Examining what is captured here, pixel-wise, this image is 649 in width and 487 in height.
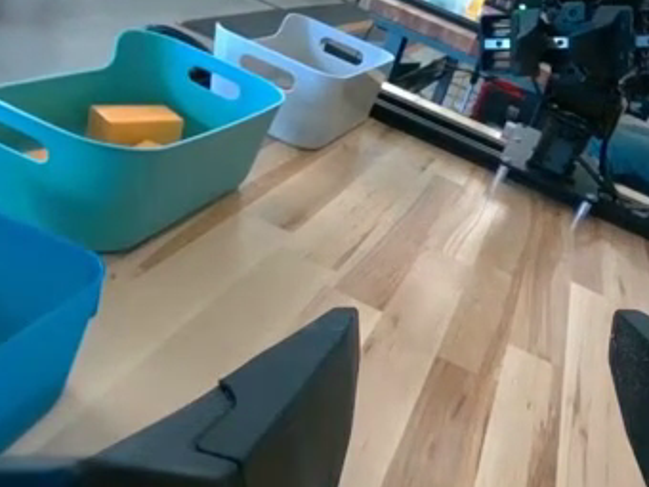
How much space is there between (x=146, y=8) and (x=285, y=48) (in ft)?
11.429

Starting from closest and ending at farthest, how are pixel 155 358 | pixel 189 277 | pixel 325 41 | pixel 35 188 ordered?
pixel 155 358 < pixel 35 188 < pixel 189 277 < pixel 325 41

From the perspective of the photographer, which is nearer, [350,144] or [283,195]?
[283,195]

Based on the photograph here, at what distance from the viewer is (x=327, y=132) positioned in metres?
0.624

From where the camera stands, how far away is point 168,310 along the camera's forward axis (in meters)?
0.368

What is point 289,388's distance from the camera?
2.95 inches

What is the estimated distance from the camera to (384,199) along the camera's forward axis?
0.575 m

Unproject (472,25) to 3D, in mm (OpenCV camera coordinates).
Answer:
(434, -640, 1761)

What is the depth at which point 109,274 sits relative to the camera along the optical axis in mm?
385

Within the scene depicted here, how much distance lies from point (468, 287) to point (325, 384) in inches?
16.15

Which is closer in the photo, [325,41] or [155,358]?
[155,358]

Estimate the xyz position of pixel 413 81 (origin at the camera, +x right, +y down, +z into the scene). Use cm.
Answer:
(36.9, -67.0, 252.3)

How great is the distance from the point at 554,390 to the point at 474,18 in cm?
171.0

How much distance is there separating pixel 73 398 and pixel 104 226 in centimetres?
11.0

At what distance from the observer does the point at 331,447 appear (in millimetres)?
88

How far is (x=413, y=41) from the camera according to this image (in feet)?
5.624

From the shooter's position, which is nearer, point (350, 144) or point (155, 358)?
point (155, 358)

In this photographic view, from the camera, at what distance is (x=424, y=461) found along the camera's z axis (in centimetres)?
31.5

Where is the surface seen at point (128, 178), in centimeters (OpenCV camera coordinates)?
(-10.3, -3.5, 35.7)

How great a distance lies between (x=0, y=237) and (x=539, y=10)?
49.9cm

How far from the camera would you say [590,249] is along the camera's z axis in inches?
24.04

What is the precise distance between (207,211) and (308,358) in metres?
0.398

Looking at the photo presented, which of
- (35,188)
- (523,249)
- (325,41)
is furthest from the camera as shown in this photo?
(325,41)
